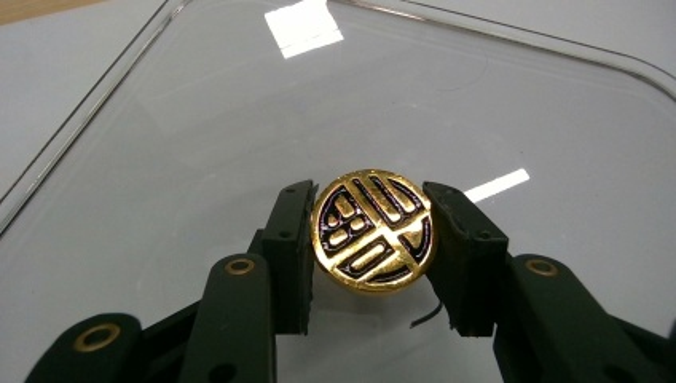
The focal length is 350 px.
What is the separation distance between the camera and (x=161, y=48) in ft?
0.537

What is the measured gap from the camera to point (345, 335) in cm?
11.3

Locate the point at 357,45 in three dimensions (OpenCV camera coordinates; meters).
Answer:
(0.009, -0.070, 0.166)

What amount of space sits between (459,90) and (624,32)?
97 mm

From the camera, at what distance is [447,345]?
0.368 feet

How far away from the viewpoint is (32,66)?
0.159 metres

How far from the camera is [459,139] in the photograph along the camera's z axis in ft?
0.475

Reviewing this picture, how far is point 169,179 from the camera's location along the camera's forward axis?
13.5 centimetres

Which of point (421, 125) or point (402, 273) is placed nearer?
point (402, 273)

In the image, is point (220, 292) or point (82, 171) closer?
point (220, 292)

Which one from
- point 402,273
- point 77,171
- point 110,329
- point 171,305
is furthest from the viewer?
point 77,171

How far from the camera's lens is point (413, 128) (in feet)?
0.481

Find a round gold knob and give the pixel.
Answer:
(370, 232)

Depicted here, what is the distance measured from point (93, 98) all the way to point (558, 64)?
0.703ft

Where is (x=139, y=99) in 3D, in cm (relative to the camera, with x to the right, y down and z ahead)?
(-8.7, -4.1, 15.1)

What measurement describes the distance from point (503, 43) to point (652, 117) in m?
0.072

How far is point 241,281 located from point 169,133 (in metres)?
0.103

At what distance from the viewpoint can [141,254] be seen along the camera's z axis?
12.3 cm
